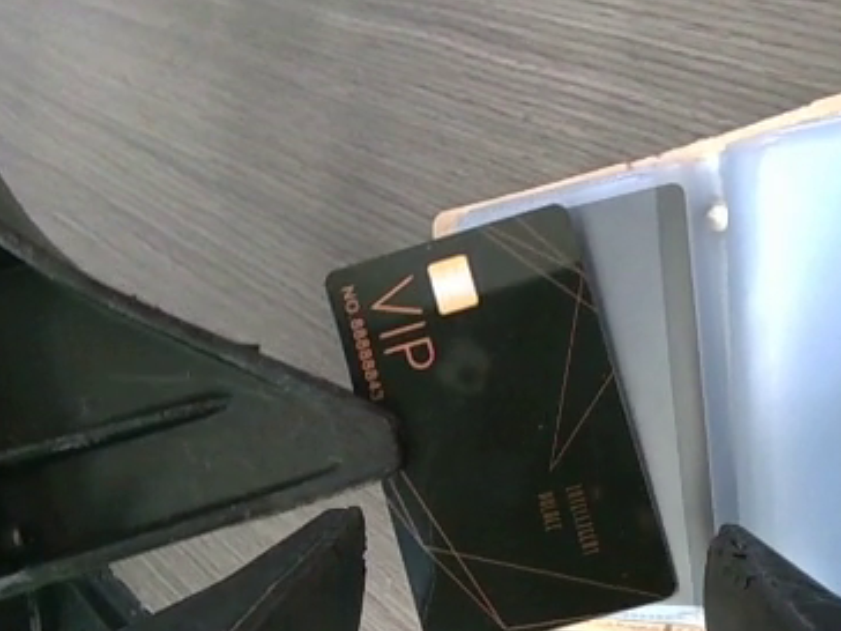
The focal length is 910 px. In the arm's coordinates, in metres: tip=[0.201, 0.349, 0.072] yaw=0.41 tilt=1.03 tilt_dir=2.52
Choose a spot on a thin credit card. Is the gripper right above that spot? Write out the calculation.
Thin credit card: at (521, 493)
Spot straight below the gripper: (675, 515)
Offset right in the picture ≈ -0.025 m
Offset up in the picture ≈ 0.004 m
Picture right, in the arm's axes = (cos(yaw), sin(yaw)) = (cos(0.41), sin(0.41)) = (0.917, 0.399)
Picture up, in the arm's axes = (-sin(yaw), cos(yaw)) = (-0.399, 0.917)
Move = offset right × picture right + offset up × picture up = -0.025 × (0.917, 0.399) + 0.004 × (-0.399, 0.917) = (-0.025, -0.006) m
New position = tip + move = (0.201, 0.349) + (-0.025, -0.006) = (0.176, 0.343) m
Distance to move = √((-0.025)² + (-0.006)²) = 0.026 m
Lined up (within 0.02 m)? 0.026 ≥ 0.02, so no
